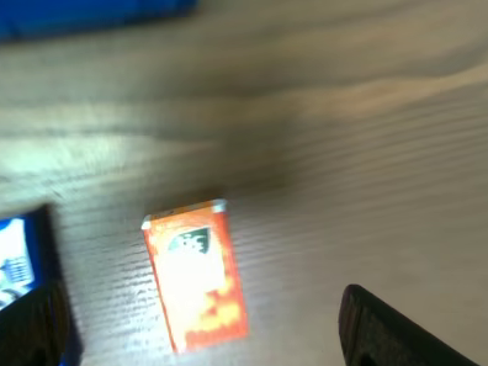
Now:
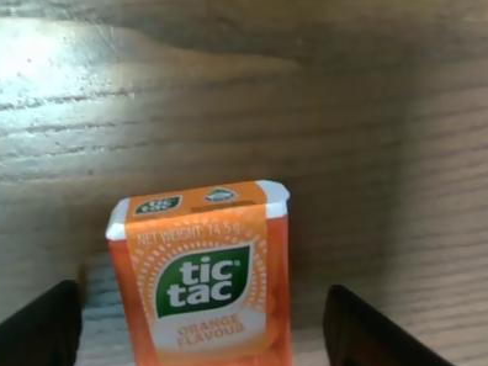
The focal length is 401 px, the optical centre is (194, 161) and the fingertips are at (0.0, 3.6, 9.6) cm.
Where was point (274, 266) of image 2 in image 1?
[217, 234]
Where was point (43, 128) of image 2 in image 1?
[107, 183]
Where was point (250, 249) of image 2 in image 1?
[209, 229]
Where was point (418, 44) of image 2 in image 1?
[279, 127]
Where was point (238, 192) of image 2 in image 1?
[200, 203]
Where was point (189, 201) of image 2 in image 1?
[178, 210]
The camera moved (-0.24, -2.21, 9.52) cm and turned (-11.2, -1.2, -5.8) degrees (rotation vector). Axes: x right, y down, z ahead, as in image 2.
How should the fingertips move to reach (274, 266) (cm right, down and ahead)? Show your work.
Match in image 1: (217, 234)
Lens distortion: small
Corrected for the turn = (217, 234) rotated by (11.2, 1.2, 5.8) degrees = (222, 157)
Parallax in y = 157 − 266 = -109 px
Pixels from centre = 157 − 161 = -4 px
Depth = (focal length × move down − pixels from centre × move ahead) / parallax = (401 × (-2.21) − (-4) × 9.52) / (-109) = (-886.21 − (-38.08)) / (-109) = -848.13 / (-109) = 7.8 cm
Right of the camera = (x − centre x) × depth / focal length = (274 − 194) × 7.8 / 401 = 1.6 cm
Down from the camera = (y − centre y) × depth / focal length = (266 − 161) × 7.8 / 401 = 2.0 cm
From the fingertips = (right, down, depth) − fingertips = (1.6, 2.0, 7.8) − (0.0, 3.6, 9.6) = (1.6, -1.6, -1.8) cm
Between the fingers? no
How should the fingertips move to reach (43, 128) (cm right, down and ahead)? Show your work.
Match in image 1: (107, 183)
Lens distortion: small
Corrected for the turn = (107, 183) rotated by (11.2, 1.2, 5.8) degrees = (117, 96)
Parallax in x = 117 − 43 = 74 px
Pixels from centre = 117 − 194 = -77 px
Depth = (focal length × move right − pixels from centre × move ahead) / parallax = (401 × (-0.24) − (-77) × 9.52) / 74 = (-96.24 − (-733.04)) / 74 = 636.8 / 74 = 8.6 cm
Right of the camera = (x − centre x) × depth / focal length = (43 − 194) × 8.6 / 401 = -3.2 cm
Down from the camera = (y − centre y) × depth / focal length = (128 − 161) × 8.6 / 401 = -0.7 cm
From the fingertips = (right, down, depth) − fingertips = (-3.2, -0.7, 8.6) − (0.0, 3.6, 9.6) = (-3.2, -4.3, -1.0) cm
Between the fingers? no
